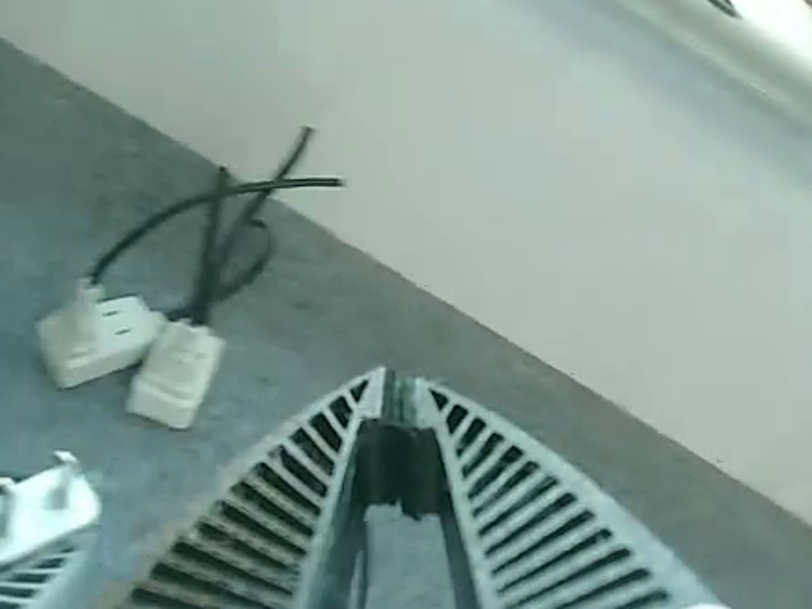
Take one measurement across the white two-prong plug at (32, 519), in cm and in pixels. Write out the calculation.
Physical span: about 1.6 cm
Edges: (13, 481), (45, 545)
Span in pixels = sqrt((45 - 13)^2 + (545 - 481)^2) = 72 px
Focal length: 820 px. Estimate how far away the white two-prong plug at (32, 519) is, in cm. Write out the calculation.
Depth = focal length * physical span / span in pixels = 820 * 1.6 / 72 = 18.2 cm
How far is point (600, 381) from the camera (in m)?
0.524
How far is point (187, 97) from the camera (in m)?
0.509
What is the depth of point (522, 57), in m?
0.432
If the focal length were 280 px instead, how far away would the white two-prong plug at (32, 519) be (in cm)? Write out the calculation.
Depth = focal length * physical span / span in pixels = 280 * 1.6 / 72 = 6.2 cm
